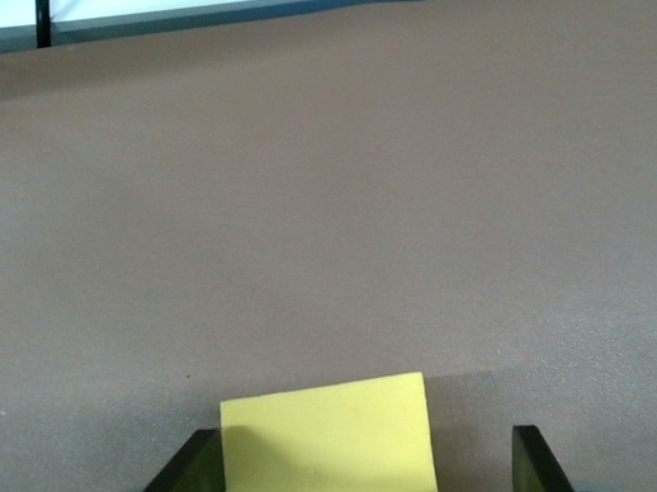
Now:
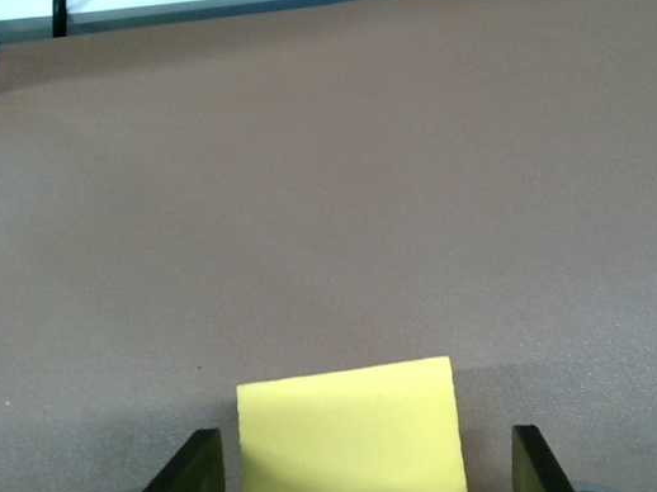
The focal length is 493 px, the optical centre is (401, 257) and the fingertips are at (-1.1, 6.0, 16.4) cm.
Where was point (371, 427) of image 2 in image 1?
[348, 437]
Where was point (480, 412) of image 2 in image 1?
[458, 417]
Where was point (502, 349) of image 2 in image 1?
[480, 355]
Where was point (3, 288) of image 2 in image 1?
out of view
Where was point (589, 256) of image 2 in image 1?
[564, 264]
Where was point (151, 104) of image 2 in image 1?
[136, 116]
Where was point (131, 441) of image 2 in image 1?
[123, 448]
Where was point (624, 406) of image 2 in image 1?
[596, 410]
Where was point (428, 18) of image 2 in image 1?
[410, 26]
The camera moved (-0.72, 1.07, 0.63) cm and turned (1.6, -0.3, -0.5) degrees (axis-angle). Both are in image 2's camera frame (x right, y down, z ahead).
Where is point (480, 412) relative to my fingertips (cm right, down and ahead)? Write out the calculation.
Same point in image 1: (458, 417)
Lens distortion: small
Corrected for the turn = (458, 417) rotated by (-1.6, 0.3, 0.5) degrees = (460, 433)
Parallax in y = 433 - 412 = 21 px
Pixels from centre = 433 - 257 = 176 px
Depth = (focal length * move down - pixels from centre * move ahead) / parallax = (493 * 1.07 - 176 * 0.63) / 21 = (527.51 - 110.88) / 21 = 416.63 / 21 = 19.8 cm
Right of the camera = (x - centre x) * depth / focal length = (480 - 401) * 19.8 / 493 = 3.2 cm
Down from the camera = (y - centre y) * depth / focal length = (412 - 257) * 19.8 / 493 = 6.2 cm
Offset = (right, down, depth) - fingertips = (3.2, 6.2, 19.8) - (-1.1, 6.0, 16.4) = (4.3, 0.2, 3.4) cm
Between the fingers? no
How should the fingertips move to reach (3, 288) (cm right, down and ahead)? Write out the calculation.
Same point in image 1: out of view, so can't triangulate
Depth ≈ 22.2 cm
Right of the camera ≈ -18.2 cm
Down from the camera ≈ 1.4 cm
Offset = (right, down, depth) - fingertips = (-18.2, 1.4, 22.2) - (-1.1, 6.0, 16.4) = (-17.1, -4.6, 5.8) cm
Between the fingers? no
